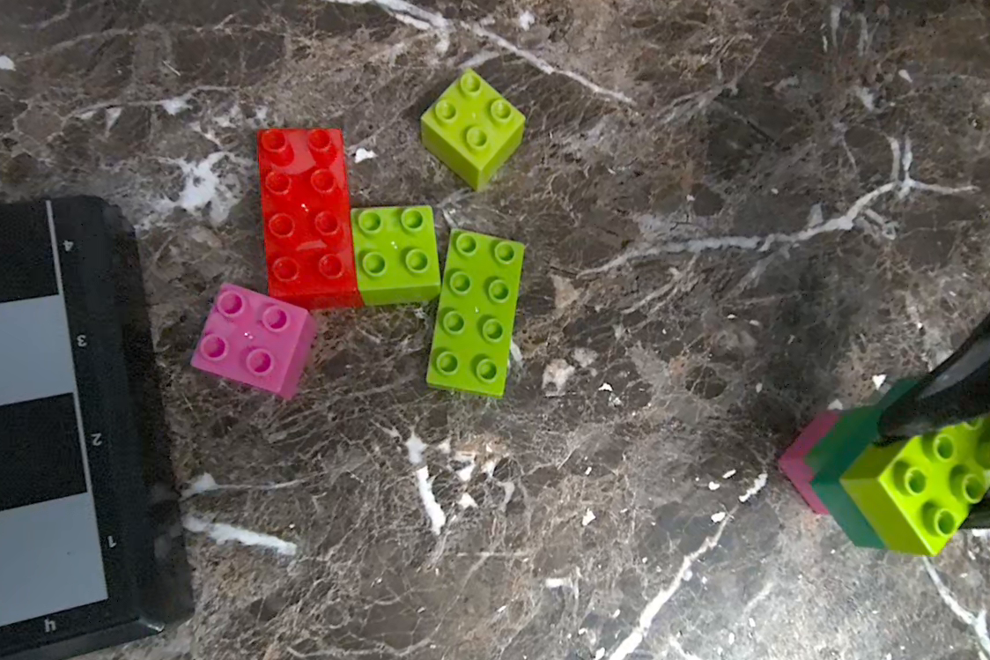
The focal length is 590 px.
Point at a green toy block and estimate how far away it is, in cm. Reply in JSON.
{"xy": [473, 127], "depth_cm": 24.6}
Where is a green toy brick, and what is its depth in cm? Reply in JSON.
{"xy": [396, 259], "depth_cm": 23.5}
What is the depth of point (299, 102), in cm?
25.4
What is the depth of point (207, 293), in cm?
23.6
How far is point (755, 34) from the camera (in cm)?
30.8
